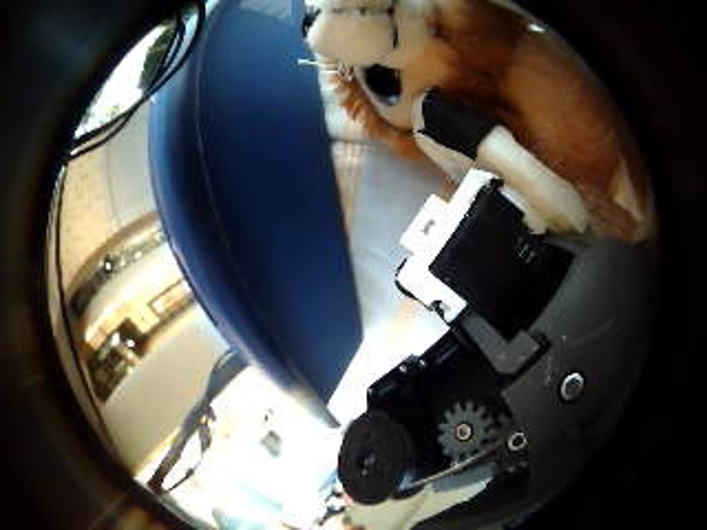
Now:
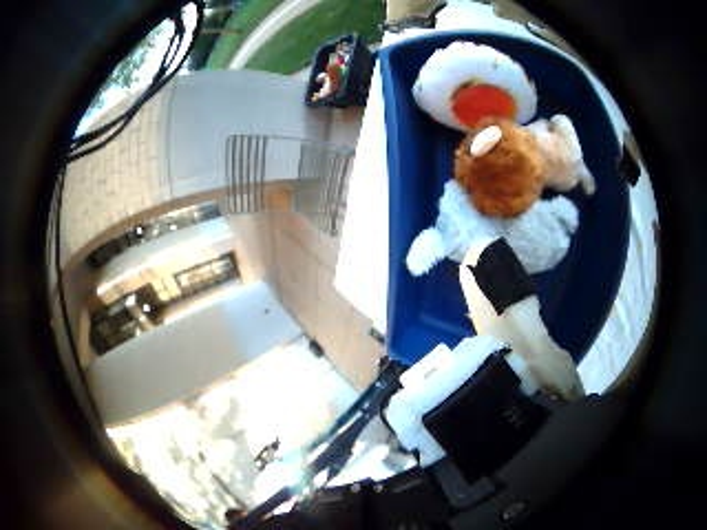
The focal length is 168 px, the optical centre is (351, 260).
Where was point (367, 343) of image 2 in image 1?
hidden
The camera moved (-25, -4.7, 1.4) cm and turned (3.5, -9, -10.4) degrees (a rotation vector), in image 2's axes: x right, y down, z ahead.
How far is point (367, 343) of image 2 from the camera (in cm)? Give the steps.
Match in image 1: hidden, so can't triangulate
Estimated depth ≈ 180.4 cm
